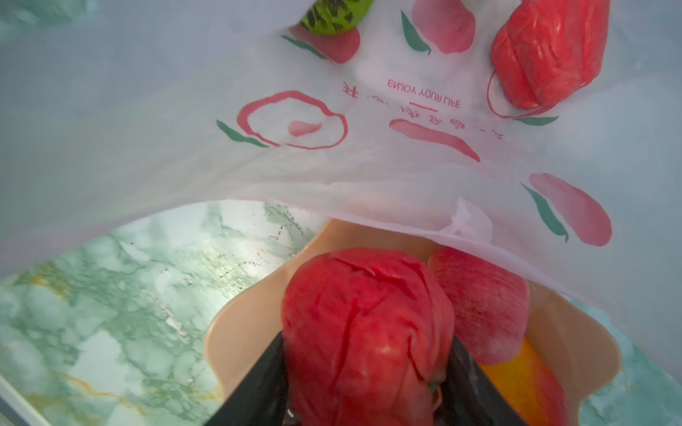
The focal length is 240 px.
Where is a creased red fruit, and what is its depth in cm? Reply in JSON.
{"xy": [358, 370], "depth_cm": 6.2}
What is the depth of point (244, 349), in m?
0.135
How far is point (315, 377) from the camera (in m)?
0.066
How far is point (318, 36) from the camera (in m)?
0.187
